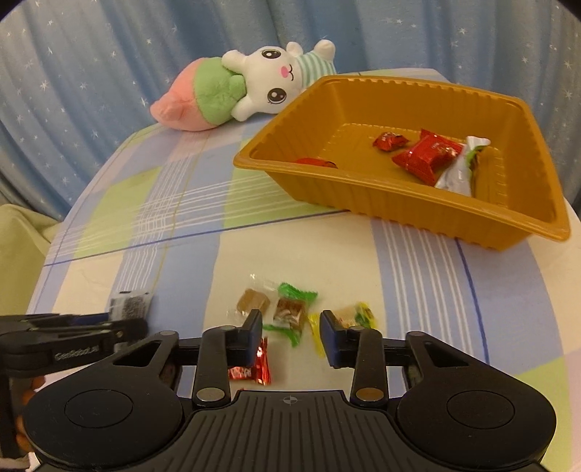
### What distance separates the green-wrapped candy at (291, 314) from the surface at (421, 265)?
[1] 31.1 centimeters
[2] 10.9 centimeters
[3] 18.4 centimeters
2

### What distance separates the surface at (431, 219) from the surface at (198, 292)?
[1] 21.0 centimeters
[2] 59.5 centimeters
[3] 35.3 centimeters
[4] 12.4 centimeters
1

### What distance separates the surface at (345, 388) from the surface at (271, 269)?
[1] 11.7 centimeters
[2] 5.4 centimeters
1

### What distance separates the surface at (123, 69) from the surface at (57, 237)?
[1] 83.8 centimeters
[2] 46.6 centimeters
2

### By how much does the camera's distance to the surface at (123, 69) exceed its distance to the surface at (198, 292)?
[1] 13.1 centimeters
[2] 25.9 centimeters
2

### Estimate depth: the green-wrapped candy at (291, 314).
[1] 19.2 centimeters
[2] 39.3 centimeters
[3] 80.4 centimeters
[4] 9.3 centimeters
1

### Can you tell how much farther the camera is from the surface at (271, 269) than from the surface at (345, 388)?
[1] 1.9 centimeters
[2] 1.0 centimeters
[3] 7.3 centimeters
[4] 3.7 centimeters
3

